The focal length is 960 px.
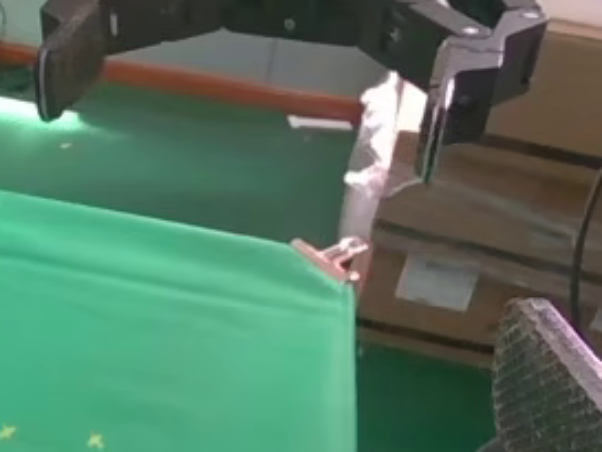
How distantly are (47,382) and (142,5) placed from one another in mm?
446

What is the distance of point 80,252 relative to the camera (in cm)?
85.5

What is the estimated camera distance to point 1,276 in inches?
31.34

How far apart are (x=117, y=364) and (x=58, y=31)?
0.48m

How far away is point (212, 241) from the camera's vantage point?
35.78 inches

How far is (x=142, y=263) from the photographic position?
0.85 metres

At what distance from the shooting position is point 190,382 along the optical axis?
0.72 m

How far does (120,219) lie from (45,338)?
0.677 feet

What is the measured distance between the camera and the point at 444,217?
6.127 feet

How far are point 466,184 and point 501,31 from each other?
1.58 metres

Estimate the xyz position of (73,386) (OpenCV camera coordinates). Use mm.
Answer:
(-168, 119, 690)

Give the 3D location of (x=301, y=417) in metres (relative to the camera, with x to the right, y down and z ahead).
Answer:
(-0.002, 0.140, 0.704)

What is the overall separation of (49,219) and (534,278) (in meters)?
1.22

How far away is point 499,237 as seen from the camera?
187.9 cm

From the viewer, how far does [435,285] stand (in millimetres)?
1937

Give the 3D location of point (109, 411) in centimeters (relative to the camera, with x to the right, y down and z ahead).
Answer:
(-13.9, 13.4, 67.4)

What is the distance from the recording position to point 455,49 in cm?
26.5
